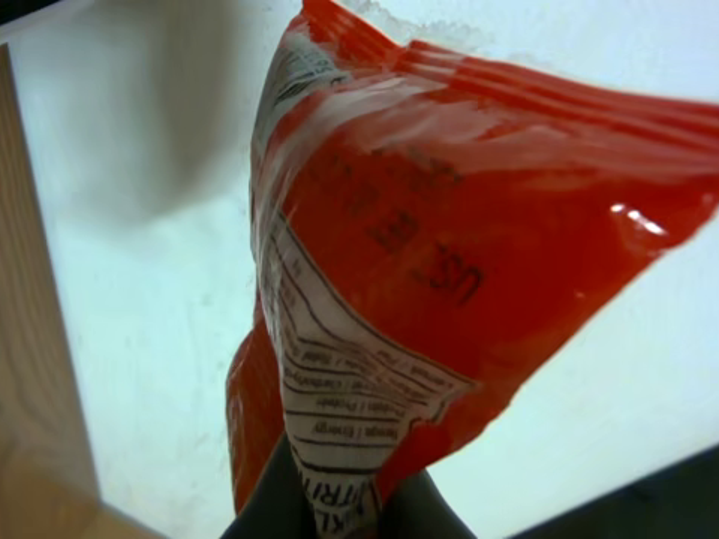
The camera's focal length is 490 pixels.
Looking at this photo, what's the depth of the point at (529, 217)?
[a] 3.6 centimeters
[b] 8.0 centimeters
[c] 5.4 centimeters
[b] 8.0 centimeters
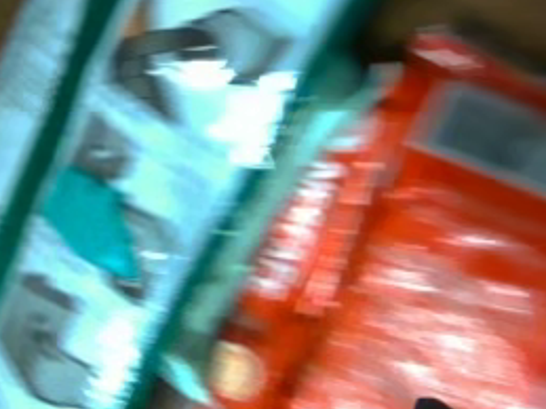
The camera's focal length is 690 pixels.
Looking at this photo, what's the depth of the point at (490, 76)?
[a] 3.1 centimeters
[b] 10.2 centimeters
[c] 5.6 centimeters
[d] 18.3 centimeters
[d] 18.3 centimeters
